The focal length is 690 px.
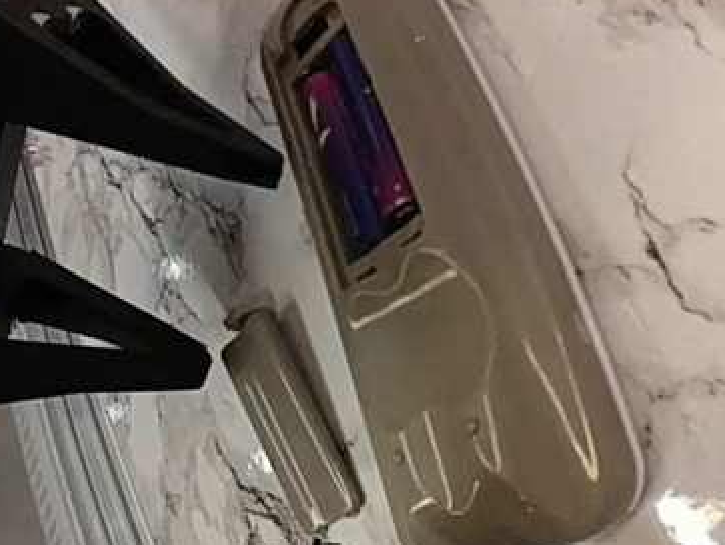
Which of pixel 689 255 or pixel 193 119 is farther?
pixel 193 119

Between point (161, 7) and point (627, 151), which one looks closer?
point (627, 151)

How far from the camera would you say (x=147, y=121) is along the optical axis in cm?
13.3

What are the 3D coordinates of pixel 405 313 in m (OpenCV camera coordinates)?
(0.007, 0.007, 0.118)

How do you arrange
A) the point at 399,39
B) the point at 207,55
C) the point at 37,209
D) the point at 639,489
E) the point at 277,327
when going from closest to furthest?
the point at 639,489
the point at 399,39
the point at 277,327
the point at 207,55
the point at 37,209

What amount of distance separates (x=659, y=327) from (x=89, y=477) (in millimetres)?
261

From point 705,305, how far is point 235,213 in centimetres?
13.9

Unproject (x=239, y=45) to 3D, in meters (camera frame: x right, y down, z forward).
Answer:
(-0.038, -0.070, 0.204)

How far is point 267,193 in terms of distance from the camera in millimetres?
188

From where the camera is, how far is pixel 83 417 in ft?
0.956

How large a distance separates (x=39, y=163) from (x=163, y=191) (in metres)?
0.176

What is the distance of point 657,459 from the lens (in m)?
0.103

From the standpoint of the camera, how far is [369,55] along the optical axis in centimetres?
12.7

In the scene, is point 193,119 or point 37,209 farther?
point 37,209

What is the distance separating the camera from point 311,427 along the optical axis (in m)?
0.163

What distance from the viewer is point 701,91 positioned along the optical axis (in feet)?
0.327

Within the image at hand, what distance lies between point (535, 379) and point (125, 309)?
0.404 feet

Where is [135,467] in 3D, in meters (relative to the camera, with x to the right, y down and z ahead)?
(-0.086, 0.076, 0.249)

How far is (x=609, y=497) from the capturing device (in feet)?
0.309

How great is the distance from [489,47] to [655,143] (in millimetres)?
42

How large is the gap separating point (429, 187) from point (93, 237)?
8.65 inches

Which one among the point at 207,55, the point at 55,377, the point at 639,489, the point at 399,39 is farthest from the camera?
the point at 207,55

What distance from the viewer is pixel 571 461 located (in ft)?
0.313
